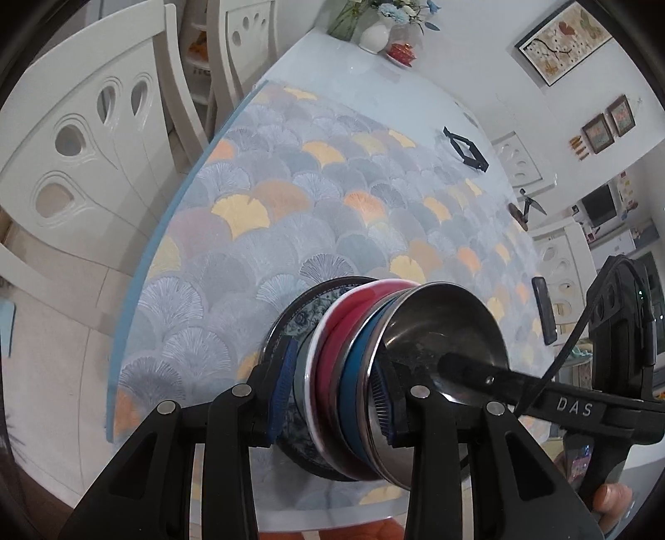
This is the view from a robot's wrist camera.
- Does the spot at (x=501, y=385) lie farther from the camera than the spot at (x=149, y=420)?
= yes
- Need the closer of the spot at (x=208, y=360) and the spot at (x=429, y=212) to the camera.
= spot at (x=208, y=360)
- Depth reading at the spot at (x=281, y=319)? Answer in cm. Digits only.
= 17.9
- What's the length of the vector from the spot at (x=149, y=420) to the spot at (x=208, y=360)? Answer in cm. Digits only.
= 11.8
